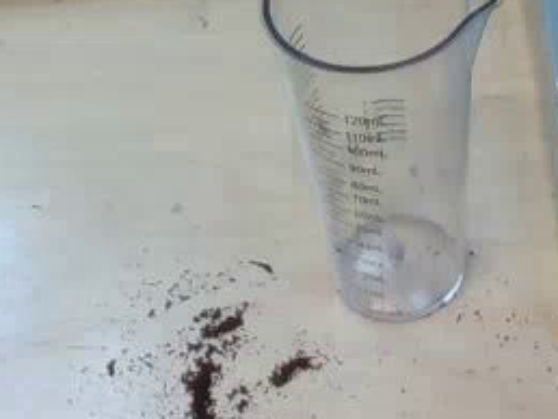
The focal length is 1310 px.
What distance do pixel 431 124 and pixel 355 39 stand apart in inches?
1.73

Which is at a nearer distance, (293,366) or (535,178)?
(293,366)

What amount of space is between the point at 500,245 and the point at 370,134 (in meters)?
0.10

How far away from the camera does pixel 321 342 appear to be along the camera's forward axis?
0.39 metres

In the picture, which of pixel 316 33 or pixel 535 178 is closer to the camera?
pixel 316 33

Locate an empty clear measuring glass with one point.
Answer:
(375, 128)

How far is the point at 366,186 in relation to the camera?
13.40 inches

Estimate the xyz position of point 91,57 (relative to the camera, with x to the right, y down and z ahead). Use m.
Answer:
(-0.069, -0.056, 0.486)

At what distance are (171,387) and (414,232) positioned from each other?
0.09m

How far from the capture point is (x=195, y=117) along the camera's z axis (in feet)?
1.51

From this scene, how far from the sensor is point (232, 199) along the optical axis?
17.02 inches

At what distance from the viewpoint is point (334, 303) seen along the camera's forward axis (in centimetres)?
40.1

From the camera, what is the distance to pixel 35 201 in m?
0.44

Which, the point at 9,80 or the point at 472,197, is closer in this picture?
the point at 472,197

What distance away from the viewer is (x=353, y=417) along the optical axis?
0.38 m

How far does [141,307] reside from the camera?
409 mm

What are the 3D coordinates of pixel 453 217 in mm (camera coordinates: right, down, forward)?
(49, 2, 368)

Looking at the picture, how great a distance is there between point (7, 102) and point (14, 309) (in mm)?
94
